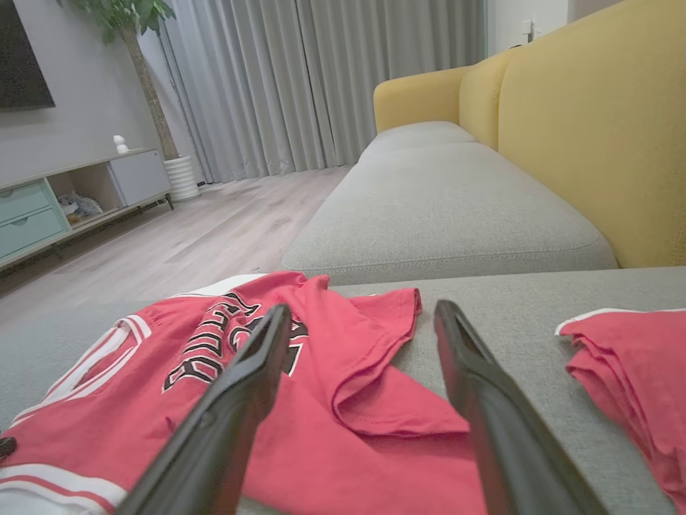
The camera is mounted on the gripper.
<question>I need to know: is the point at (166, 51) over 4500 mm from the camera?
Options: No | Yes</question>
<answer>No</answer>
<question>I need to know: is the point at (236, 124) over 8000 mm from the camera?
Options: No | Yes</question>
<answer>No</answer>
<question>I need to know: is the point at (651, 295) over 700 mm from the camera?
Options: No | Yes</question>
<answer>No</answer>
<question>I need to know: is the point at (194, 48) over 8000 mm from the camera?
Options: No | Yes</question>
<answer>No</answer>
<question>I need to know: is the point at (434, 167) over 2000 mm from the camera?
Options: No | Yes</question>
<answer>No</answer>
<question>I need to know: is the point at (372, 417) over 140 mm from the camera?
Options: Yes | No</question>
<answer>Yes</answer>
